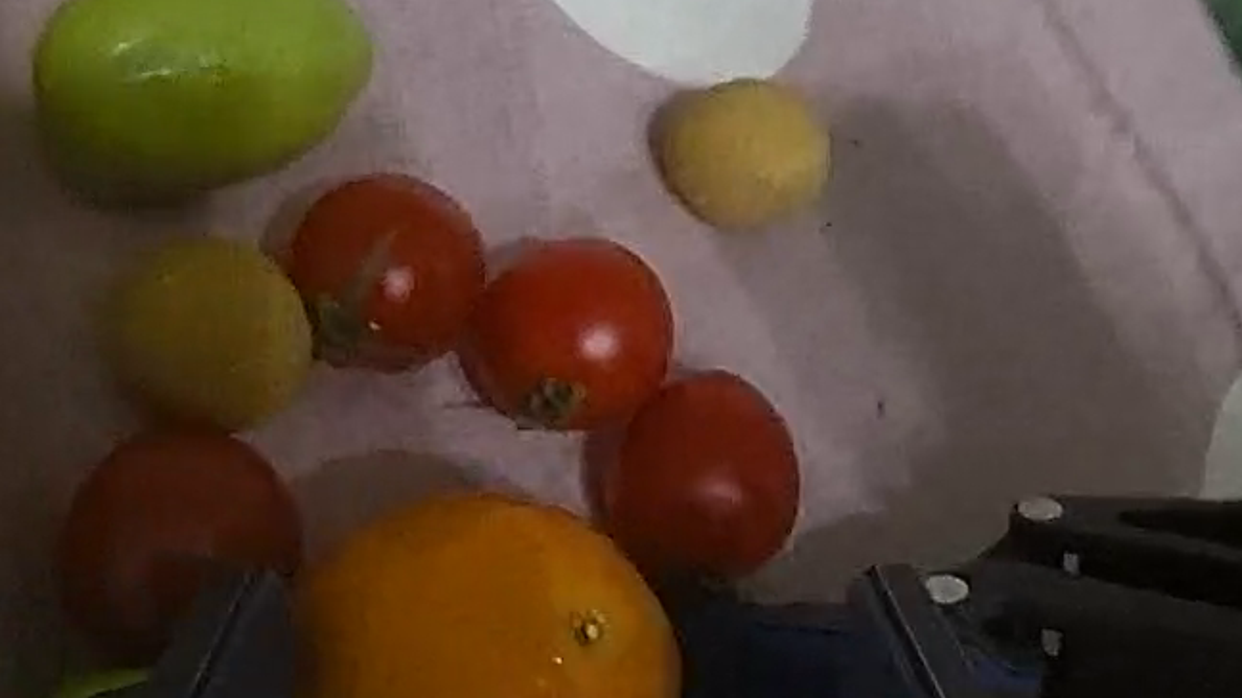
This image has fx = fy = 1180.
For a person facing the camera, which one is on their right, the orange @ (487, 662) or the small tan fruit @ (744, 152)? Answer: The orange
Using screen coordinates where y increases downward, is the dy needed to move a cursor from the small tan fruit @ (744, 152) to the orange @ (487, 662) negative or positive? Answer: Positive
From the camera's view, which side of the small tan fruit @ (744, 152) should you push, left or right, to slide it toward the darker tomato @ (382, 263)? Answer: Right
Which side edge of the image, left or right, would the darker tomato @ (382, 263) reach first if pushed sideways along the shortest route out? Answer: Left
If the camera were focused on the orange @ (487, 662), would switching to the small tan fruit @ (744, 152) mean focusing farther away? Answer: Yes
